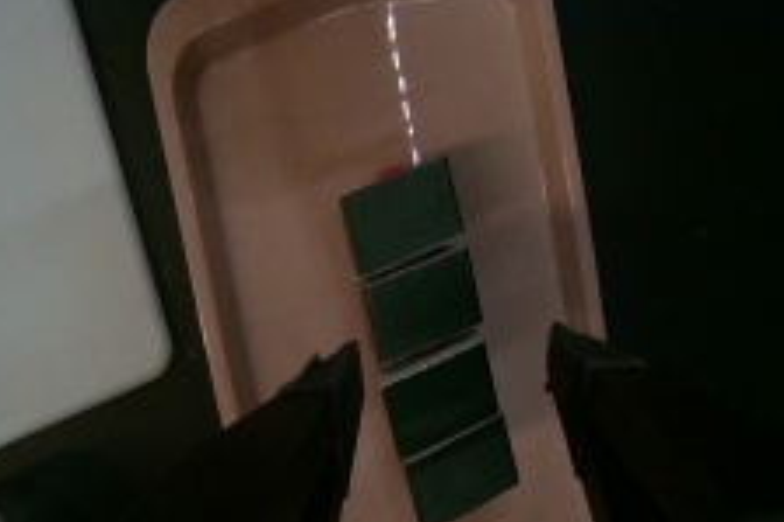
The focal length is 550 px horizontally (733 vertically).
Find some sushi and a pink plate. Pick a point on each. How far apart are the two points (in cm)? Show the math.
Sushi: pixel (425, 306), depth ≈ 19.3 cm
Pink plate: pixel (260, 61), depth ≈ 20.8 cm
Difference across the image ≈ 9.4 cm
Depth difference = 20.8 - 19.3 = 1.5 cm
Total distance = √(difference across the image² + depth difference²) = √(9.4² + 1.5²) = 9.5 cm
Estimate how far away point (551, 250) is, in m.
0.233
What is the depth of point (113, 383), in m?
0.203
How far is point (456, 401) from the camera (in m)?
0.194
